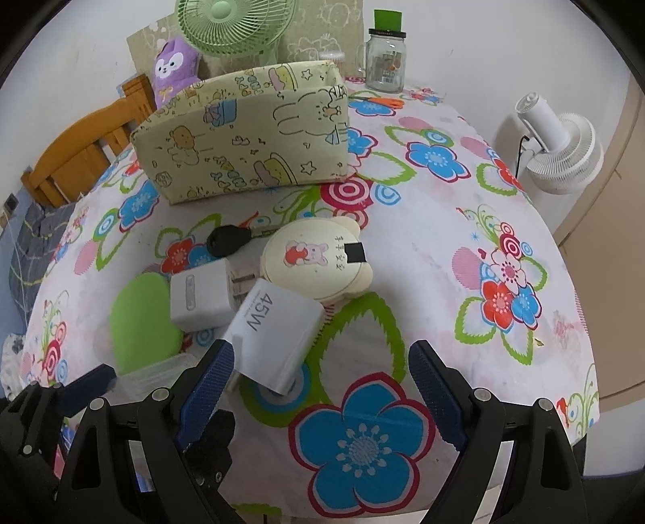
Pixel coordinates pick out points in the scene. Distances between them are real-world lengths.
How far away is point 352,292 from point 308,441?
0.099 metres

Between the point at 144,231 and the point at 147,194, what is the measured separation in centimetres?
7.7

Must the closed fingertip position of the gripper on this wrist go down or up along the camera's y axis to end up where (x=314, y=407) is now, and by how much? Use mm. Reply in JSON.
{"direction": "down", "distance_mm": 41}

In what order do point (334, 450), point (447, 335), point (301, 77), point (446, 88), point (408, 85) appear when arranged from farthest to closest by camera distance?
point (446, 88) > point (408, 85) > point (301, 77) > point (447, 335) > point (334, 450)

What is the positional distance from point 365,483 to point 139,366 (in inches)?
6.86

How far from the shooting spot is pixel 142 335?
6.03 inches

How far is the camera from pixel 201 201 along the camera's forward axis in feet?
0.758

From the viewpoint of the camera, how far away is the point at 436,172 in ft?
0.773

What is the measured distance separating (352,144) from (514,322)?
254 mm

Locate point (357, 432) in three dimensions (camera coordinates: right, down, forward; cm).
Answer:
(2.1, 9.1, 12.3)

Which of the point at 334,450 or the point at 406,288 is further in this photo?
the point at 406,288

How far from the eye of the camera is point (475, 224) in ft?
0.641

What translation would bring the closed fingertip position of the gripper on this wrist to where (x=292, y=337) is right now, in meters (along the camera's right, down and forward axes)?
(-0.017, -0.003, 0.002)

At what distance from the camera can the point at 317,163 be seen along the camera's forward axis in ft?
0.661

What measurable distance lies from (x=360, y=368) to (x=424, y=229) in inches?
4.94

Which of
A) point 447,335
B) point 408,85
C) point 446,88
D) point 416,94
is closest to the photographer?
point 447,335

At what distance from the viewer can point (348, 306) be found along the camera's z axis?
16.5cm

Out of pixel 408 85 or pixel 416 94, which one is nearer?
pixel 416 94

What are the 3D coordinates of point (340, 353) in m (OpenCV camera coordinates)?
(0.012, 0.048, 0.149)

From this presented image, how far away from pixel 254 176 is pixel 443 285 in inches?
7.31

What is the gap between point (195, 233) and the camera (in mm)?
209

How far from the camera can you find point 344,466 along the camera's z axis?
0.112 meters

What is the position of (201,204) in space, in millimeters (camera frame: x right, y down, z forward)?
(-124, -74, 229)

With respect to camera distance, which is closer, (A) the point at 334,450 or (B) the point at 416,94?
(A) the point at 334,450

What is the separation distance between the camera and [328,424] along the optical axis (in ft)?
0.415

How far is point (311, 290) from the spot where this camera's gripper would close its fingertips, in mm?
44

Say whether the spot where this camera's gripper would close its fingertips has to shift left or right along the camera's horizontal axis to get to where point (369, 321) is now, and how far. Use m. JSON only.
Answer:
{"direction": "right", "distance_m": 0.030}
